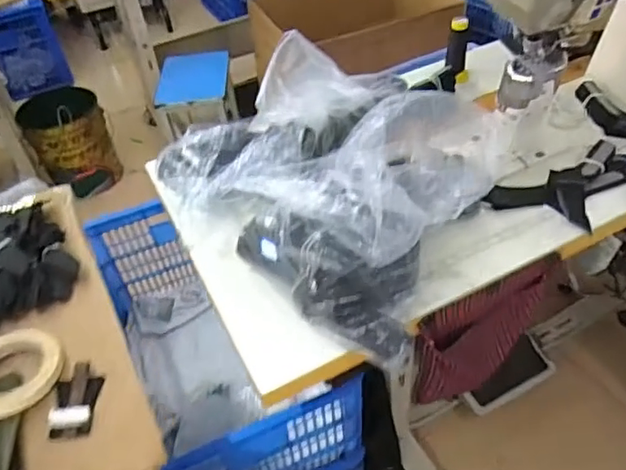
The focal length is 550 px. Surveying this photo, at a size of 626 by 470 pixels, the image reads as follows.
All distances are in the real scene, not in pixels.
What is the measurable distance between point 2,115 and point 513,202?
63.73 inches

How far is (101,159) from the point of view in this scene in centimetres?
199.8

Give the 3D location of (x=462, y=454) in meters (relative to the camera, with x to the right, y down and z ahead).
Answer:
(0.364, 0.534, 1.331)

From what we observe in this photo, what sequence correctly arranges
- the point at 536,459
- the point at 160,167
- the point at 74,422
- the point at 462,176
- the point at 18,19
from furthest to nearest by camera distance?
the point at 18,19, the point at 536,459, the point at 160,167, the point at 462,176, the point at 74,422

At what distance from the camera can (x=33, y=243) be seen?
0.77 metres

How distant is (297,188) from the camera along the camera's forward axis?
0.69 metres

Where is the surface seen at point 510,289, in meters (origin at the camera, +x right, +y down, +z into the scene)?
(0.286, 0.078, 0.794)

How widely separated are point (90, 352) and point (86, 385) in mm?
47

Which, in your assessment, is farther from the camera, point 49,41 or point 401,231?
point 49,41

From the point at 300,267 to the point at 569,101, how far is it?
2.123 ft

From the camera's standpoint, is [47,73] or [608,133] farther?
[47,73]

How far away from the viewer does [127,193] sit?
2.00m

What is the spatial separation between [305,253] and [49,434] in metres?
0.35

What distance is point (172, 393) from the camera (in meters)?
1.14

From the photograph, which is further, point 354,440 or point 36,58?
point 36,58

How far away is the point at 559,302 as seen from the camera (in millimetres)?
1551

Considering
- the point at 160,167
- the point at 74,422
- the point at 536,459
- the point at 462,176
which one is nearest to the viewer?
the point at 74,422

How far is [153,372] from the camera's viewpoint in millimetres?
1165

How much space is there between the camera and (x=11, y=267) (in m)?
0.73

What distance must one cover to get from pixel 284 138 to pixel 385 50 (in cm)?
91.1

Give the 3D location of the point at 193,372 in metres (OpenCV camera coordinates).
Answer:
(-0.260, 0.297, 1.188)

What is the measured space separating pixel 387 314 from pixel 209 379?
61.4 centimetres

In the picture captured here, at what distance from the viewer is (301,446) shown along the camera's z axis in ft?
3.04
